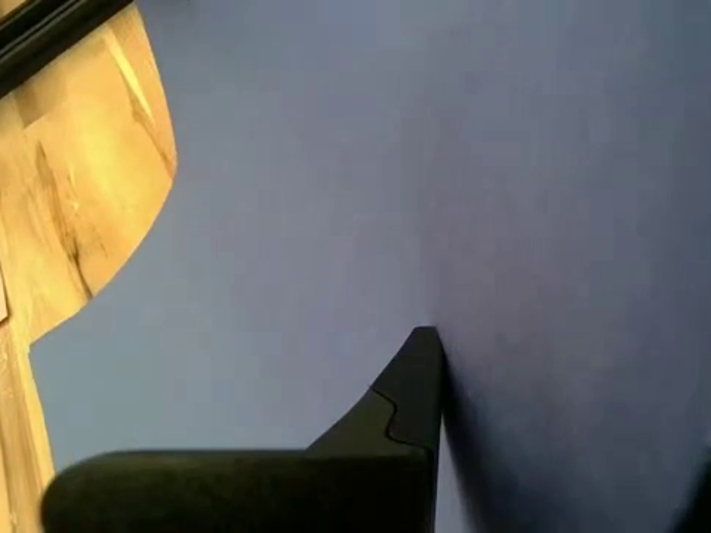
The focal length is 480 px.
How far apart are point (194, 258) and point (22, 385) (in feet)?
0.375

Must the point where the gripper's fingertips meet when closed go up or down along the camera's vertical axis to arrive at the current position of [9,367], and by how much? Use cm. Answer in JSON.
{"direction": "down", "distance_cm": 3.8}

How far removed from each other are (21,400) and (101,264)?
3.20 inches

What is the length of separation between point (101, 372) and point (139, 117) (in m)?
0.183

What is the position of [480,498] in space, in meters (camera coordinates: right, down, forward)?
(0.019, 0.036, 0.072)

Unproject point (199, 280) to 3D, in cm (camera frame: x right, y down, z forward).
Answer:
(-8.1, 0.7, 25.8)

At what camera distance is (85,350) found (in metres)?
0.266

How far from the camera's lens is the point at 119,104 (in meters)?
0.363

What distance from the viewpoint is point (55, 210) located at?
331 millimetres

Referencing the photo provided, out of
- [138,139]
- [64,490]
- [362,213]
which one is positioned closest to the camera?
[64,490]

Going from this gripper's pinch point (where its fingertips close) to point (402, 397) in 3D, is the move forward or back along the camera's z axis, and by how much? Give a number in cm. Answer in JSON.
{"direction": "back", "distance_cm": 3.8}

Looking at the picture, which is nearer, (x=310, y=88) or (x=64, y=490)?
(x=64, y=490)

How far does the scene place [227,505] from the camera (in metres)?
0.035

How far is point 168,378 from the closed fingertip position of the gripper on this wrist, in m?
0.174

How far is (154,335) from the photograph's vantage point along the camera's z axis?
0.831ft

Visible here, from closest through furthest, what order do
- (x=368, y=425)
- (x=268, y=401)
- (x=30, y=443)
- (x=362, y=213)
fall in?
(x=368, y=425), (x=362, y=213), (x=268, y=401), (x=30, y=443)

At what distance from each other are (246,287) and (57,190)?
0.188 meters

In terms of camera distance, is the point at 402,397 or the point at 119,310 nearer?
the point at 402,397

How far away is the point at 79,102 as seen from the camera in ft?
1.258

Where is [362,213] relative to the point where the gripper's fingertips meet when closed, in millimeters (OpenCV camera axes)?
(-17, -36, 51)

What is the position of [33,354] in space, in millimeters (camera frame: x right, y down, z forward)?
(-177, 49, 279)

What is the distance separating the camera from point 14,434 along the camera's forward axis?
0.847ft

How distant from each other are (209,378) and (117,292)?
0.287ft

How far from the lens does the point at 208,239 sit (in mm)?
269

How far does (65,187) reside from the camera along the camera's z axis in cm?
33.9

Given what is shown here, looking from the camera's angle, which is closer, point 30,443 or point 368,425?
point 368,425

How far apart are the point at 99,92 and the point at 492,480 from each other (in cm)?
41.1
